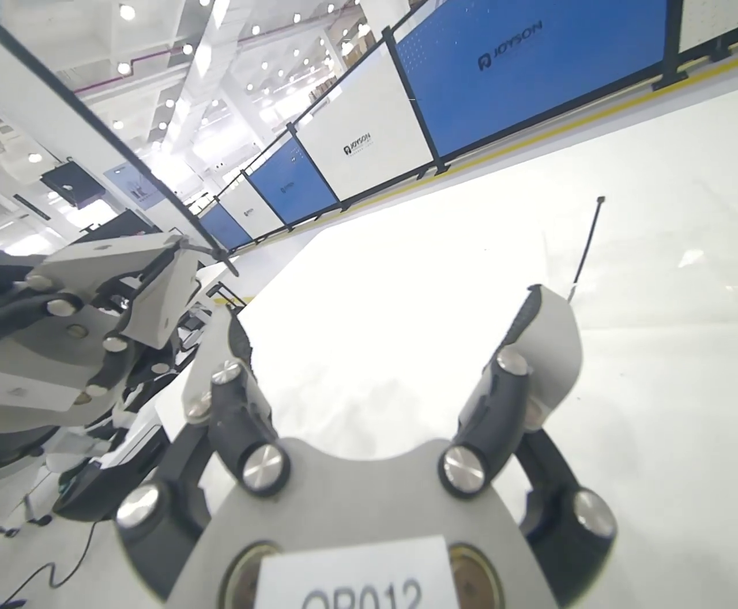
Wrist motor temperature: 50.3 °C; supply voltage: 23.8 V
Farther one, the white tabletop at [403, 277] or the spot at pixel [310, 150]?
the spot at pixel [310, 150]

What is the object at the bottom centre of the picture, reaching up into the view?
It is a robot gripper with two fingers.

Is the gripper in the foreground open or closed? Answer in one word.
Open

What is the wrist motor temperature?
The wrist motor temperature is 50.3 °C.

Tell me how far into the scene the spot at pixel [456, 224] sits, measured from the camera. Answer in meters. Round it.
0.4 m

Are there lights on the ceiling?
Yes, there are many lights on the ceiling.

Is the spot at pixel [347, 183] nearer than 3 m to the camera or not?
yes

